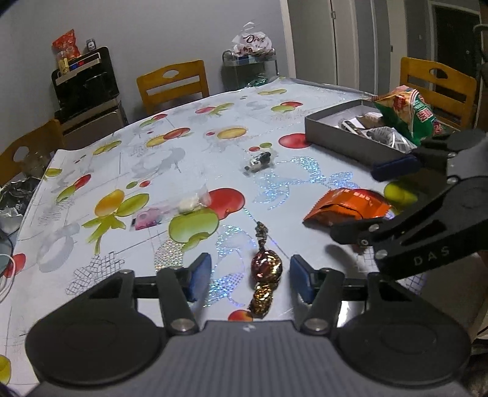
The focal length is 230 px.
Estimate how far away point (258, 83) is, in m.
1.397
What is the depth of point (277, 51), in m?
1.481
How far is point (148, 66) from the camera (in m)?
1.155
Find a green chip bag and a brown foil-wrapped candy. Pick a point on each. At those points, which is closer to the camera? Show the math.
Green chip bag: pixel (404, 109), depth ≈ 26.2 cm
Brown foil-wrapped candy: pixel (267, 265), depth ≈ 15.4 cm
Depths: 15.4 < 26.2
Closer: brown foil-wrapped candy
